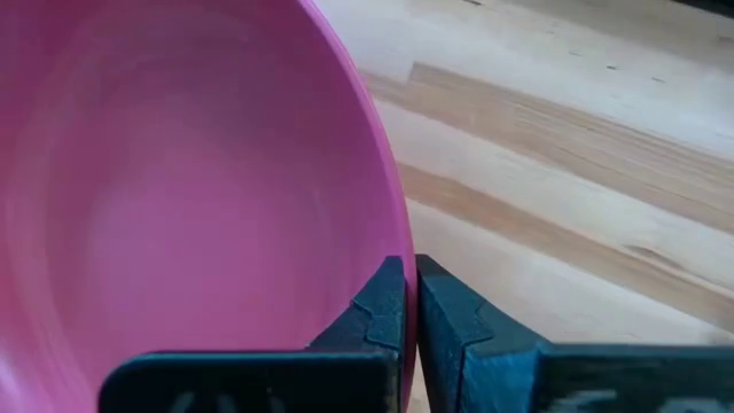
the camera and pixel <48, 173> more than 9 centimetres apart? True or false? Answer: true
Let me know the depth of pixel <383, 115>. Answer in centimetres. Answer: approximately 21.1 centimetres
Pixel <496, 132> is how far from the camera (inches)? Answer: approximately 8.0 inches
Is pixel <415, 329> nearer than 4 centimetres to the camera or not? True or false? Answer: false
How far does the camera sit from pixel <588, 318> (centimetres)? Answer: approximately 19.6 centimetres
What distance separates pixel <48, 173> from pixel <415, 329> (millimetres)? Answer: approximately 163 millimetres
